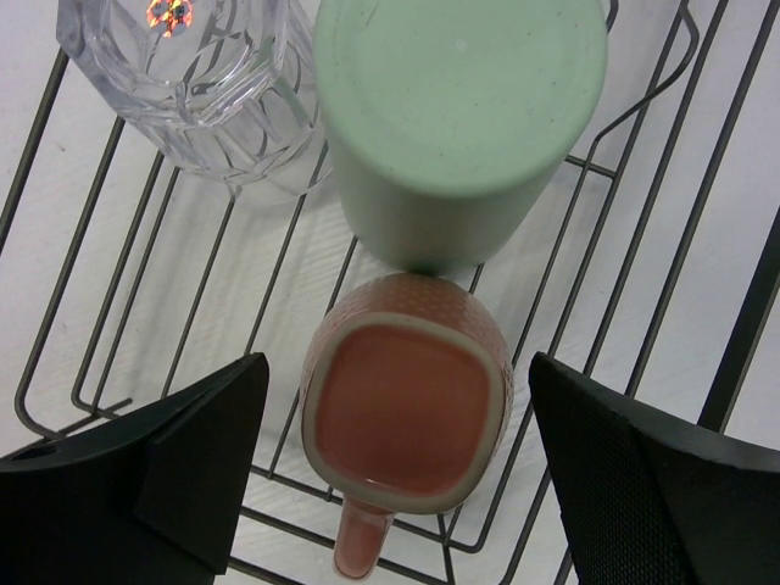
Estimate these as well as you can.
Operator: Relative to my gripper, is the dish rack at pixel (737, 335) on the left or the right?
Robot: Right
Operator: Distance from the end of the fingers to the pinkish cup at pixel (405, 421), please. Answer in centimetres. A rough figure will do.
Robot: 3 centimetres
